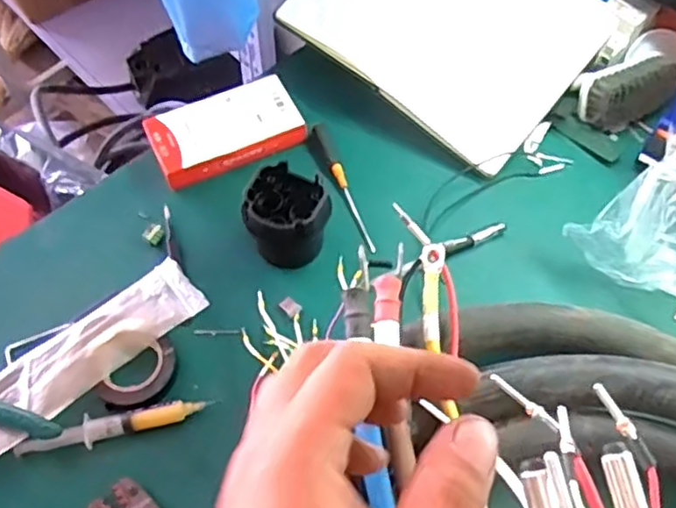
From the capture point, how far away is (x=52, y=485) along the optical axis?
51.1 cm

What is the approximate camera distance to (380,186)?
2.182 feet

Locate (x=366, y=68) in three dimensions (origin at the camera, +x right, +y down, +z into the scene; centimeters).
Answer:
(2.8, -18.8, 69.5)

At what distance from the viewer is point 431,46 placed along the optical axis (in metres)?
0.722

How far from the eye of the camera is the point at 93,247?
25.50 inches

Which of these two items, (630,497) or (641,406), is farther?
(641,406)

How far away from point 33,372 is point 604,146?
58.1 cm

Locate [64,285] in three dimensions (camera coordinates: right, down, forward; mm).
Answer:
(-268, 31, 651)

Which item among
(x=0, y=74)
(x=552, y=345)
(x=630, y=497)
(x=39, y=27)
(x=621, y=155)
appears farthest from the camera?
(x=39, y=27)

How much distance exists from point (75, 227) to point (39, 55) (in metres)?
1.815

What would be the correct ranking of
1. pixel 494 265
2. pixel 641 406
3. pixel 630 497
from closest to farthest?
pixel 630 497
pixel 641 406
pixel 494 265

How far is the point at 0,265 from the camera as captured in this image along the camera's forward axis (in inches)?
24.59

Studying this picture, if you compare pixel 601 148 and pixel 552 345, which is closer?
pixel 552 345

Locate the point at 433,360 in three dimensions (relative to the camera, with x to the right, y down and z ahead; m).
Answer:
(0.031, 0.034, 0.217)

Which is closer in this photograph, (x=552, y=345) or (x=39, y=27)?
(x=552, y=345)

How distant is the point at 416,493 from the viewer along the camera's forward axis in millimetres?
189

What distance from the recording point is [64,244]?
64.0 cm

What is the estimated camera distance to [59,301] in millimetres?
653

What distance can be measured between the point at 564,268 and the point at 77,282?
0.467 metres

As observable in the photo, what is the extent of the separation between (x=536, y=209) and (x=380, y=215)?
0.153 m

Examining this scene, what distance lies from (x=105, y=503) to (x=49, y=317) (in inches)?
8.70

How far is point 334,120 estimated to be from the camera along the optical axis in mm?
701

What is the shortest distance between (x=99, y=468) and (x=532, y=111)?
0.533 metres
